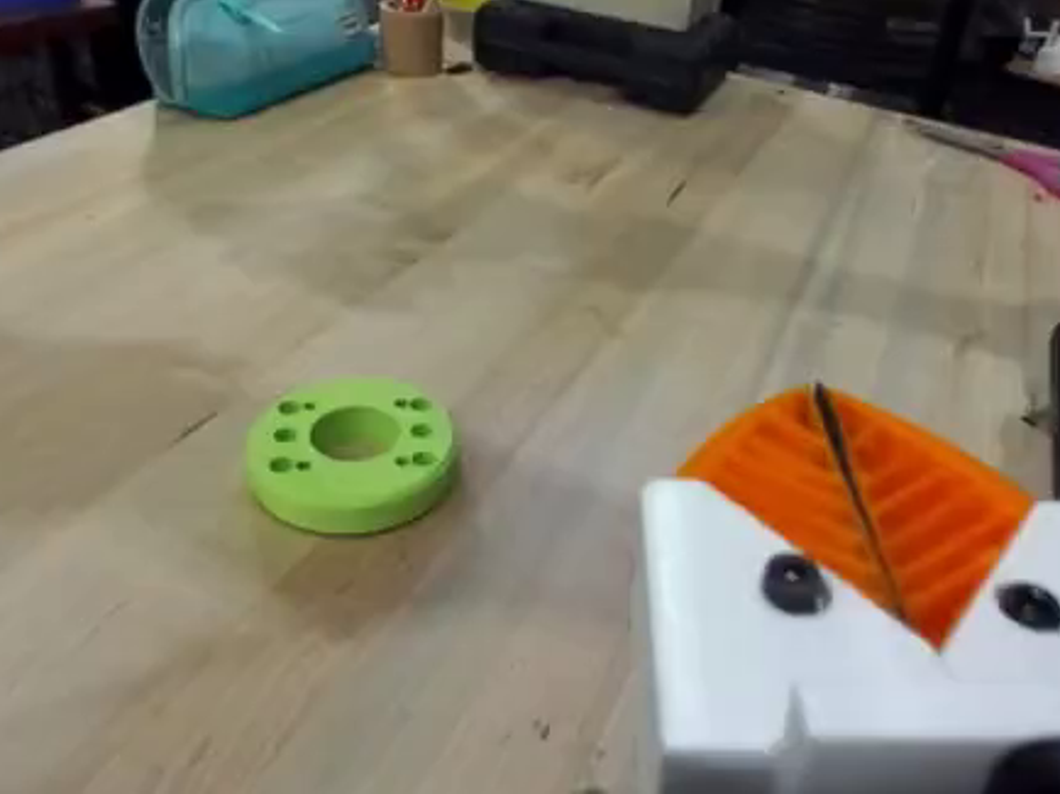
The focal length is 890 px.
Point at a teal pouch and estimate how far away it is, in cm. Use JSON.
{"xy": [252, 32], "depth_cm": 72.2}
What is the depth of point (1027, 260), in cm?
66.2
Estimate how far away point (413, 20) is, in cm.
82.5
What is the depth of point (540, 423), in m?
0.443
